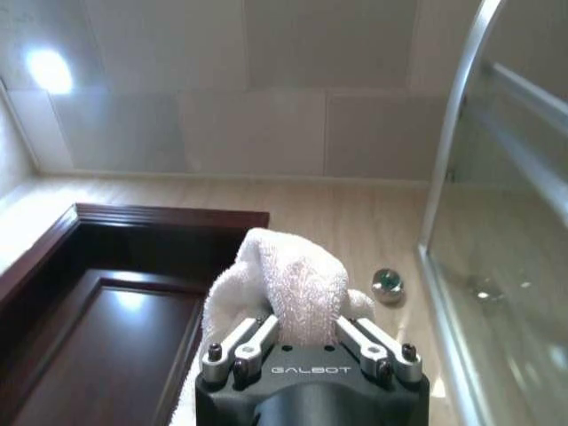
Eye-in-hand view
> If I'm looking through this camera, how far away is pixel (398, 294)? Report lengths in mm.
846 millimetres
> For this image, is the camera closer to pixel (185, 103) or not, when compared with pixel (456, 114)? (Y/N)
N
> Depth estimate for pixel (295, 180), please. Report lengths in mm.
1299 millimetres
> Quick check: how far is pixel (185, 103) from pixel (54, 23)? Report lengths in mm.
547 millimetres
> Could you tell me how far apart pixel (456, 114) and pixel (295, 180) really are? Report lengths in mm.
684 millimetres
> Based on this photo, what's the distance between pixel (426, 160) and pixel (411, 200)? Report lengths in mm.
142 millimetres
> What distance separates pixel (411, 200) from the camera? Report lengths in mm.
1172 millimetres
